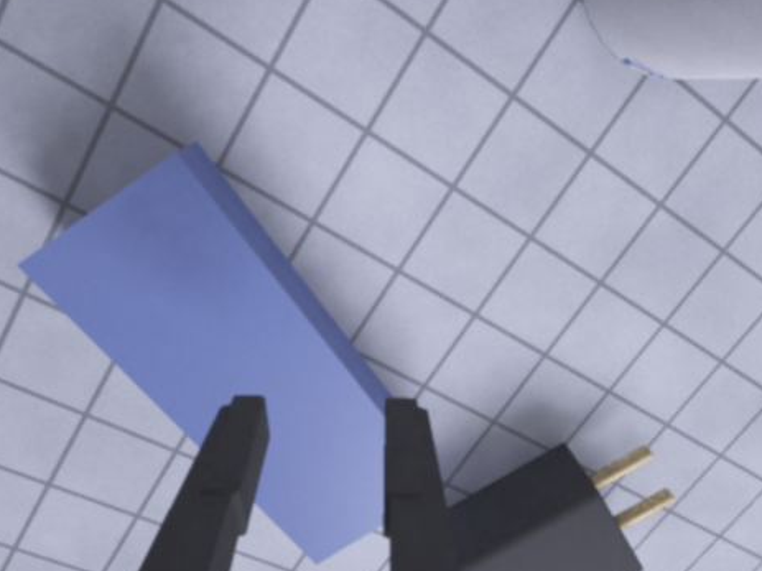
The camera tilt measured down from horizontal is 69°.
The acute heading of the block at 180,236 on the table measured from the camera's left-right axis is 57°.
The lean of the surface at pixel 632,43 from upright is 0°.
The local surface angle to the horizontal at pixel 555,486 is 89°.
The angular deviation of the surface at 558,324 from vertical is 90°.
